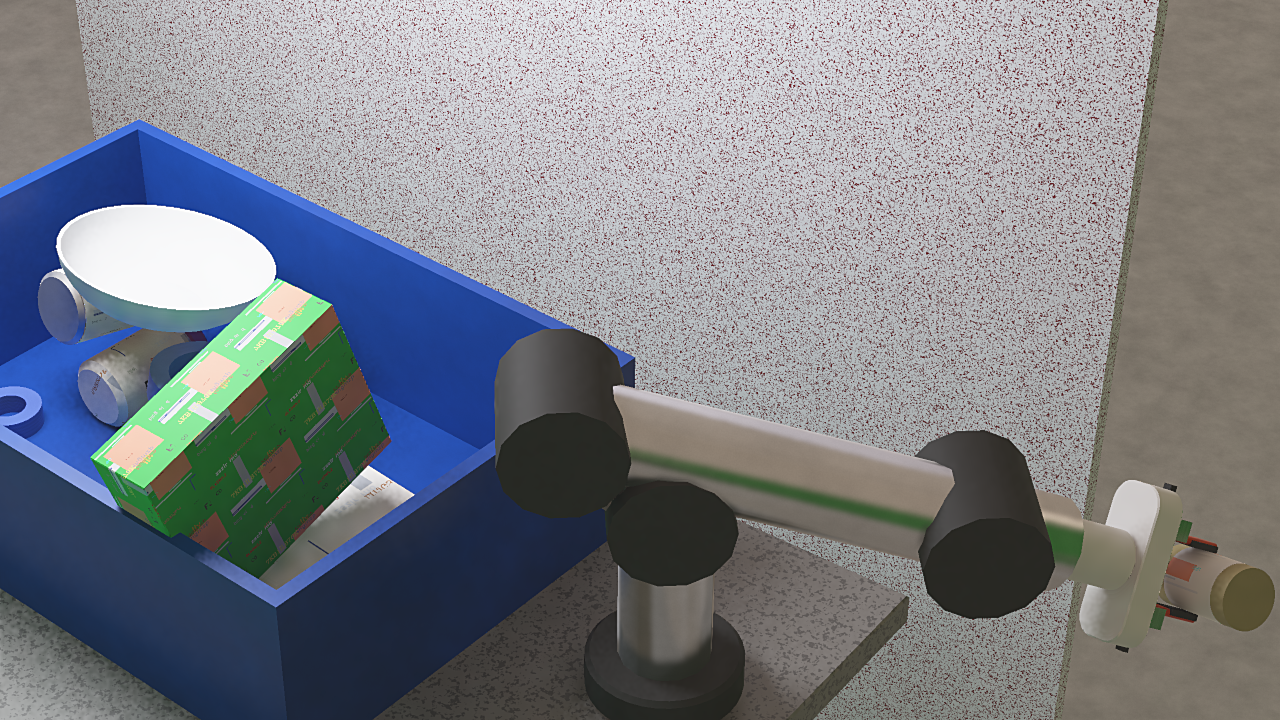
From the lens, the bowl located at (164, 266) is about 217 centimeters away.
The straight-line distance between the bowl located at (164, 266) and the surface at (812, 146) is 60 centimeters.
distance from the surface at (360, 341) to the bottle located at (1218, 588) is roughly 80 centimeters
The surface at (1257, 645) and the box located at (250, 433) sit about 192 centimeters from each other.
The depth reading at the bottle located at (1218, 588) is 183 centimeters.
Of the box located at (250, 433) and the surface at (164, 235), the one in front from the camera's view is the box located at (250, 433).
